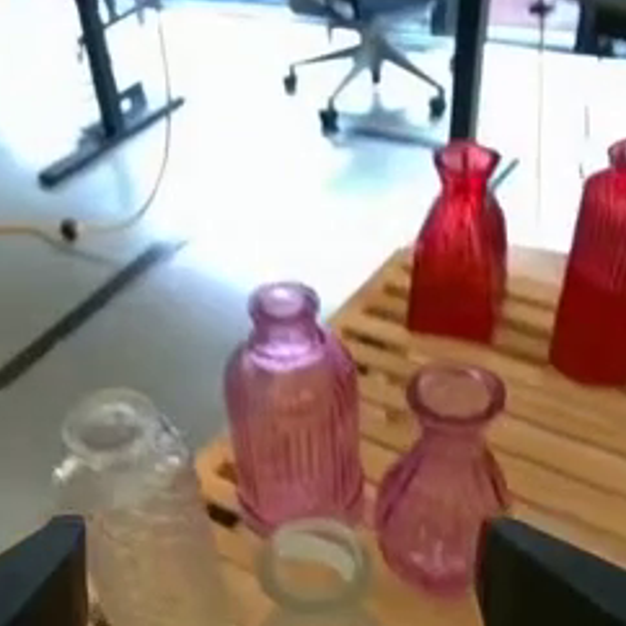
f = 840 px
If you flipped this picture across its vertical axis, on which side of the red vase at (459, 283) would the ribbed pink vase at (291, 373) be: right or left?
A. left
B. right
B
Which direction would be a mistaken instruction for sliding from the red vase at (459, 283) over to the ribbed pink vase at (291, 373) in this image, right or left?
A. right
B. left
A
